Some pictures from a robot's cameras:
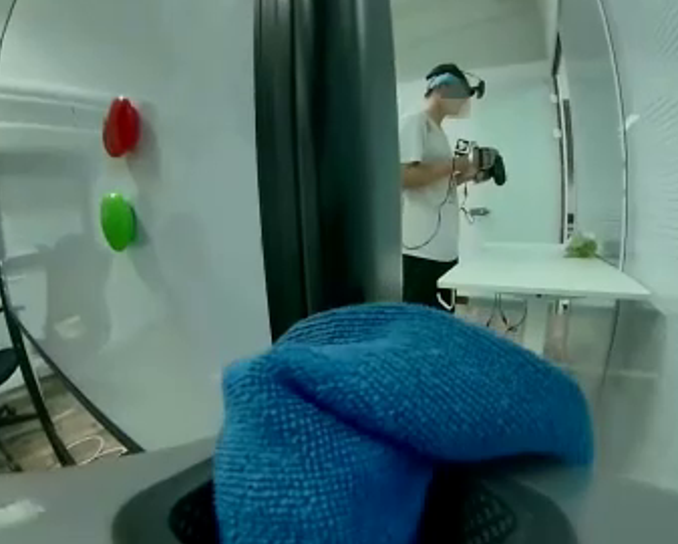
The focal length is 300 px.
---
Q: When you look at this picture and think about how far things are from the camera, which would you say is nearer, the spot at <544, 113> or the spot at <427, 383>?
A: the spot at <427, 383>
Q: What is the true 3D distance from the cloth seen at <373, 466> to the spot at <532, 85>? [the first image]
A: 2.793 metres
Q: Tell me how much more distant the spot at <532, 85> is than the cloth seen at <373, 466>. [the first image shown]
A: 1.832 metres
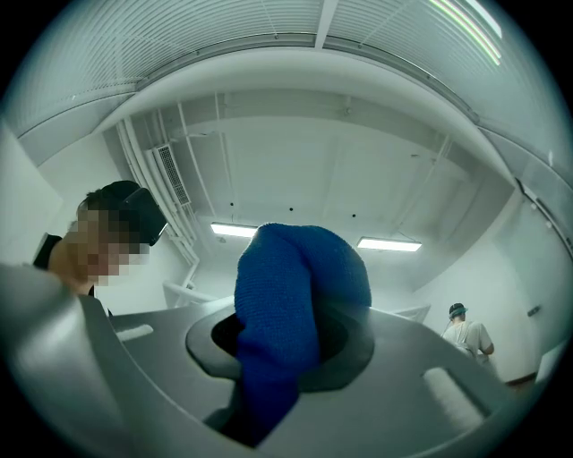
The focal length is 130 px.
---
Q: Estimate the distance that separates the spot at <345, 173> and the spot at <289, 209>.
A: 0.914 metres
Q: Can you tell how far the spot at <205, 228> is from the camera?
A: 2.239 metres
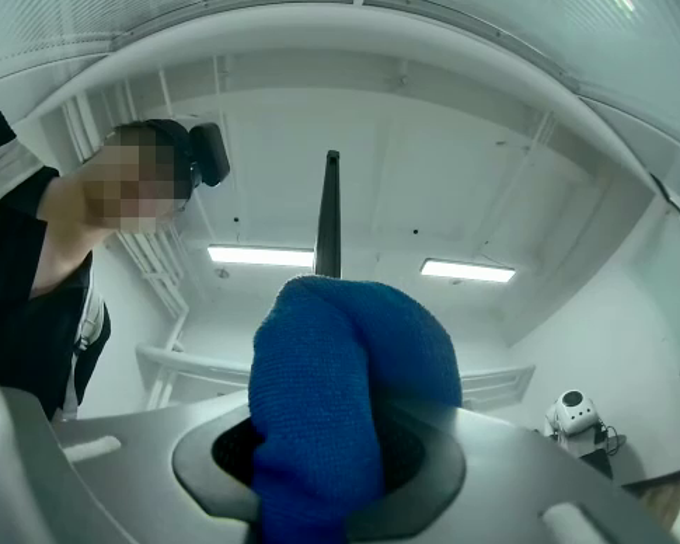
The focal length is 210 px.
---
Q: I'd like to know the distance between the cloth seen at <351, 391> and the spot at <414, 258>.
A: 2.338 metres
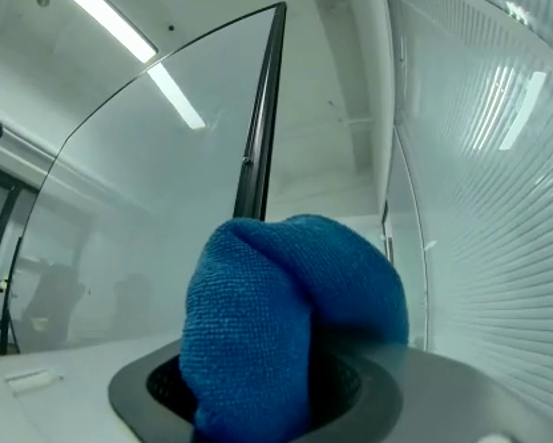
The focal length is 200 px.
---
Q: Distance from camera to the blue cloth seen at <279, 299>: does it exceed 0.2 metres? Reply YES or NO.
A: NO
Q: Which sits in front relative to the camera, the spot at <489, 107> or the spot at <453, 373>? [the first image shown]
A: the spot at <453, 373>
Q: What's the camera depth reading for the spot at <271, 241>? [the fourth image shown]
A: 0.074 metres
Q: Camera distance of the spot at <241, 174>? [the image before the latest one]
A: 1.691 metres
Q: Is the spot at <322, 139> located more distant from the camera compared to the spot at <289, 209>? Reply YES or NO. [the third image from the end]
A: NO
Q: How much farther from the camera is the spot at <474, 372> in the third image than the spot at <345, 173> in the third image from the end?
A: 0.551 metres
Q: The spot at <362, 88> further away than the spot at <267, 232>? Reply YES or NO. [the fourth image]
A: YES
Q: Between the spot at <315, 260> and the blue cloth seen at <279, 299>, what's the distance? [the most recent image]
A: 0.020 metres
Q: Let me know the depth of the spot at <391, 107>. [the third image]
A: 1.331 metres
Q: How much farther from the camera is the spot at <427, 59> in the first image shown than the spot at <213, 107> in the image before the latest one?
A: 1.028 metres
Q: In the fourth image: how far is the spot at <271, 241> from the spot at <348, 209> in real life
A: 2.867 metres
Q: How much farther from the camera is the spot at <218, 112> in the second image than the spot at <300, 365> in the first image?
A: 1.038 metres
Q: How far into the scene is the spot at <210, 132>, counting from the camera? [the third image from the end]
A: 1.282 metres
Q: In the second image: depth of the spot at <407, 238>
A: 1.955 metres
